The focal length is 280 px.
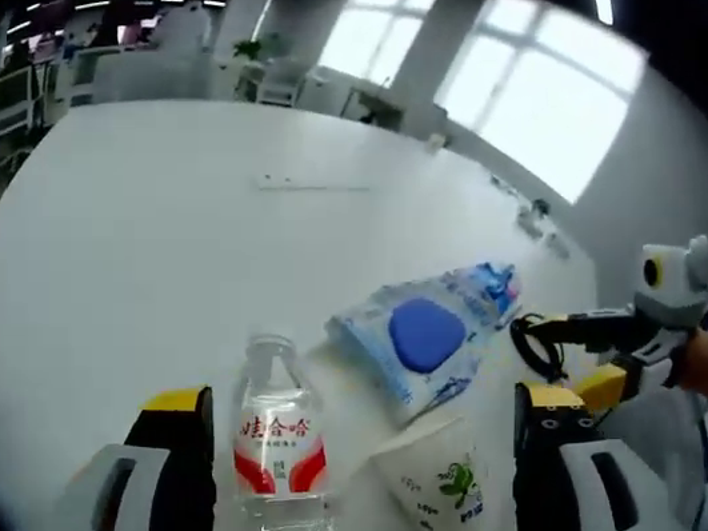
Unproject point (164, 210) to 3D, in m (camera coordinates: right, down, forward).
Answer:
(-0.225, -0.066, 0.277)

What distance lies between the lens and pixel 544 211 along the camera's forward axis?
4.485 ft

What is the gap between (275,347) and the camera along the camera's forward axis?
0.168 m

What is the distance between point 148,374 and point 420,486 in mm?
192

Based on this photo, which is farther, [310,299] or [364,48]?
[364,48]

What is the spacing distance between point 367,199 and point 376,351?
32.4 centimetres

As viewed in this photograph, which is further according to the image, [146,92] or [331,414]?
[146,92]

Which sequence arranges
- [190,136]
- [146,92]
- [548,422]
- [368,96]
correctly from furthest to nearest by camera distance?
[368,96] → [146,92] → [190,136] → [548,422]

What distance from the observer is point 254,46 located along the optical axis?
8.076ft

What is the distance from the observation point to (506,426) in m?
0.226

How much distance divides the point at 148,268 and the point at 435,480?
28.1cm

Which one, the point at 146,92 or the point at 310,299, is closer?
the point at 310,299

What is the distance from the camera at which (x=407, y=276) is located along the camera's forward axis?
1.177 feet

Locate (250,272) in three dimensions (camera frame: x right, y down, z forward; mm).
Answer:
(-101, 7, 263)

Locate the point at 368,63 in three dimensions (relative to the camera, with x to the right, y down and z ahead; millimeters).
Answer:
(187, -2588, 2946)

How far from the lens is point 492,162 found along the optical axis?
221.6cm

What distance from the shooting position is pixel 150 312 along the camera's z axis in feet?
0.603

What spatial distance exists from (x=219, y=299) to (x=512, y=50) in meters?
2.990

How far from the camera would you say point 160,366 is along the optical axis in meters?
0.158

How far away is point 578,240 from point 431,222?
2.046m

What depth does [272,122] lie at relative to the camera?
27.03 inches

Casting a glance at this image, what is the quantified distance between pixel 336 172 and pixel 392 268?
275mm

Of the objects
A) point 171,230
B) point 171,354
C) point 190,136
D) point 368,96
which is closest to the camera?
point 171,354
